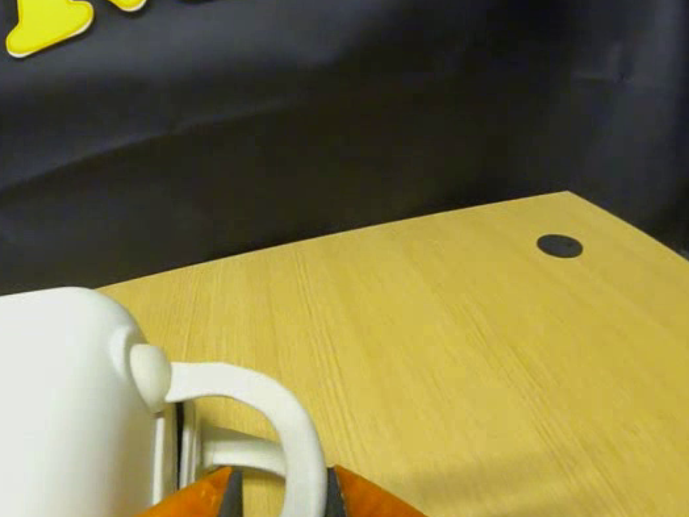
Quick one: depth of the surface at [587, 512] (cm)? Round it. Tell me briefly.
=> Measured from the camera, the surface at [587, 512] is 16cm away.
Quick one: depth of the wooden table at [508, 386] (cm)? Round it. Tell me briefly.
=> Measured from the camera, the wooden table at [508, 386] is 26cm away.
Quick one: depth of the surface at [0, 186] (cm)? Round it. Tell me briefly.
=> Measured from the camera, the surface at [0, 186] is 35cm away.
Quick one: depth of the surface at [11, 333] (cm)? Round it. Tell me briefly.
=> Measured from the camera, the surface at [11, 333] is 12cm away.
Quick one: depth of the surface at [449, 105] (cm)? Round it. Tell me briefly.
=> Measured from the camera, the surface at [449, 105] is 45cm away.
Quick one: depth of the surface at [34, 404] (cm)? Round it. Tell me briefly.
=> Measured from the camera, the surface at [34, 404] is 10cm away.
